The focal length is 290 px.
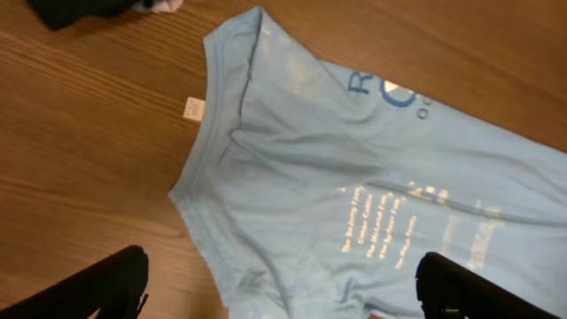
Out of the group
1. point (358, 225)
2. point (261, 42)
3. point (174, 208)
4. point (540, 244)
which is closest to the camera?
point (261, 42)

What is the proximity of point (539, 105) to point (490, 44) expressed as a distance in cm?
12.9

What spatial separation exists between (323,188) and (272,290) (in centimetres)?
16.7

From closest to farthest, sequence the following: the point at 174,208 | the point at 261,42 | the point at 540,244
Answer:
the point at 261,42 → the point at 174,208 → the point at 540,244

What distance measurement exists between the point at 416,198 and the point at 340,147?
14.5 cm

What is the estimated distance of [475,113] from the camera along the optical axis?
42.2cm

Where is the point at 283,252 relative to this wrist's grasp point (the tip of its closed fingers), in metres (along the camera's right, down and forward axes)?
(-0.001, 0.098, 0.315)

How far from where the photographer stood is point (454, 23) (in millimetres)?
397

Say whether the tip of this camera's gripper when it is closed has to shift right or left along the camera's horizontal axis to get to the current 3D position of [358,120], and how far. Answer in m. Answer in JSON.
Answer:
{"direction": "right", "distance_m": 0.101}

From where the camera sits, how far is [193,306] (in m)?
0.405

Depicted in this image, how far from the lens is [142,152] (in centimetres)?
36.4

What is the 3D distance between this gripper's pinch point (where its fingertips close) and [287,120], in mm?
297

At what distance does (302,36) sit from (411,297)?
423 mm

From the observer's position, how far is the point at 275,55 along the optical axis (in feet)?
1.164

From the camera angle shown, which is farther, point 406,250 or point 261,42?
point 406,250

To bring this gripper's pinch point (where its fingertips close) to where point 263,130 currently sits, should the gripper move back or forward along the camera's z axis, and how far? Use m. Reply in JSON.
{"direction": "forward", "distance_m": 0.283}

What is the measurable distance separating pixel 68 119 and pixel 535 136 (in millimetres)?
659

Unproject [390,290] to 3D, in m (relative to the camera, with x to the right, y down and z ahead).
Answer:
(0.164, 0.201, 0.443)

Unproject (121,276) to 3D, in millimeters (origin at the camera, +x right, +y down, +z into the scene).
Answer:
(-46, 33, 81)

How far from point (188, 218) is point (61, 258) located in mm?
168

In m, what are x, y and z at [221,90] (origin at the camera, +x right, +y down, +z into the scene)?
(-0.080, -0.088, 0.362)

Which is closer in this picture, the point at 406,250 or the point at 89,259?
the point at 89,259

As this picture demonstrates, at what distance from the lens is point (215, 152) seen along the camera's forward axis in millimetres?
375

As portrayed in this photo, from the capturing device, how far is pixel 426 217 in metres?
0.431

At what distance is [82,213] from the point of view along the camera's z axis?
36.4 cm

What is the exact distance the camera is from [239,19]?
35.0 centimetres

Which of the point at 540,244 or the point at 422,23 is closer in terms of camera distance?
the point at 422,23
